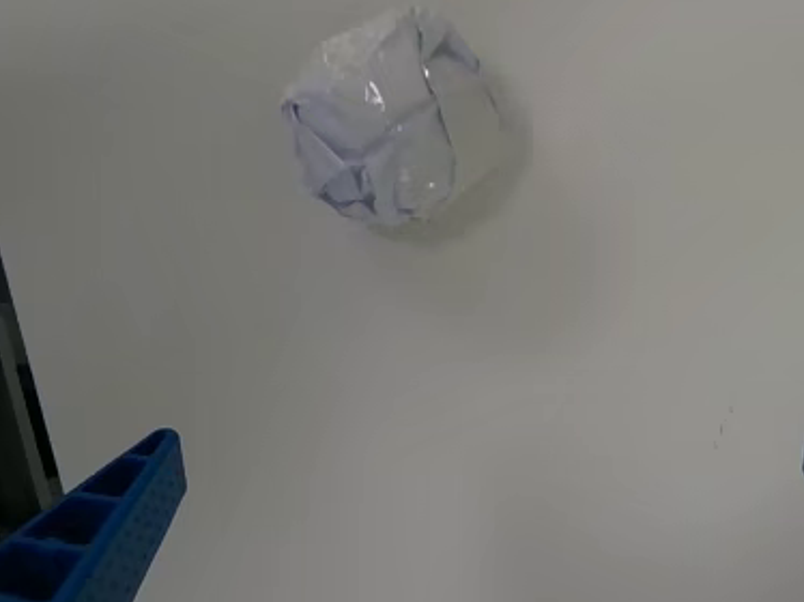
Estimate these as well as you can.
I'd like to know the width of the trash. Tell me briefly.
My estimate is 71 millimeters.
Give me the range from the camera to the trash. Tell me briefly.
Around 281 millimeters.
